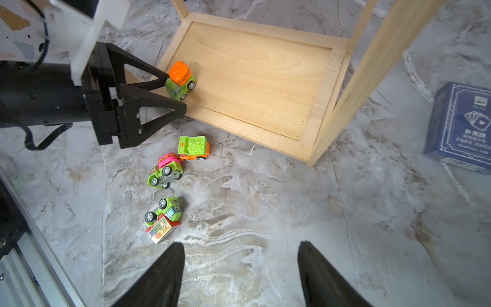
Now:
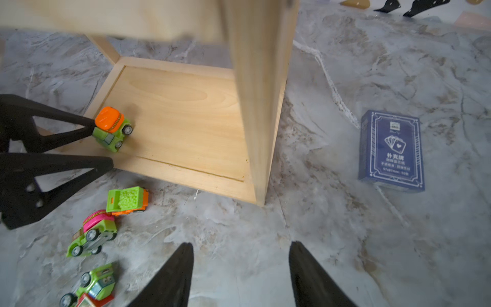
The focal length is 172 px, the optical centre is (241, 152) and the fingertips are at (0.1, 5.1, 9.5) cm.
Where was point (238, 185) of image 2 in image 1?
[292, 143]
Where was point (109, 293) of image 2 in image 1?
[178, 219]
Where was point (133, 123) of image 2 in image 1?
[196, 79]
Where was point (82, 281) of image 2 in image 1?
[159, 204]
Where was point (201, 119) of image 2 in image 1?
[261, 78]
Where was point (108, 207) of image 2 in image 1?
[179, 149]
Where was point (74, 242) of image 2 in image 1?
[152, 174]
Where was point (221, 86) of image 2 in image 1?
[284, 47]
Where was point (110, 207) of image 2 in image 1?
[181, 150]
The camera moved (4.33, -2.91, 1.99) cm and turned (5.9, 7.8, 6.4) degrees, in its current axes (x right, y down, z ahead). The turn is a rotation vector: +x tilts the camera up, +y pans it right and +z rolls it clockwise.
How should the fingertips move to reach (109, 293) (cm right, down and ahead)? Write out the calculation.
Same point in image 1: (178, 219)
Lens distortion: small
With the camera's turn undone = (178, 219) rotated by (-5.9, -7.8, -6.4) degrees = (156, 254)
Disparity in x = 156 - 109 = 47 px
Pixels from centre = 156 - 241 = -85 px
Depth = (focal length * move right - pixels from centre * move ahead) / disparity = (172 * 4.33 - (-85) * 1.99) / 47 = (744.76 - (-169.15)) / 47 = 913.91 / 47 = 19.4 cm
Right of the camera: about -14.9 cm
Down from the camera: about 14.9 cm
Offset = (right, down, depth) - fingertips = (-14.9, 14.9, 19.4) - (0.1, 5.1, 9.5) = (-15.0, 9.8, 9.9) cm
Between the fingers? no
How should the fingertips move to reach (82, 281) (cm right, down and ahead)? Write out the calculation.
Same point in image 1: (159, 204)
Lens distortion: small
With the camera's turn undone = (159, 204) rotated by (-5.9, -7.8, -6.4) degrees = (132, 241)
Disparity in x = 132 - 82 = 50 px
Pixels from centre = 132 - 241 = -109 px
Depth = (focal length * move right - pixels from centre * move ahead) / disparity = (172 * 4.33 - (-109) * 1.99) / 50 = (744.76 - (-216.91)) / 50 = 961.67 / 50 = 19.2 cm
Right of the camera: about -17.9 cm
Down from the camera: about 13.4 cm
Offset = (right, down, depth) - fingertips = (-17.9, 13.4, 19.2) - (0.1, 5.1, 9.5) = (-18.0, 8.3, 9.7) cm
Between the fingers? no
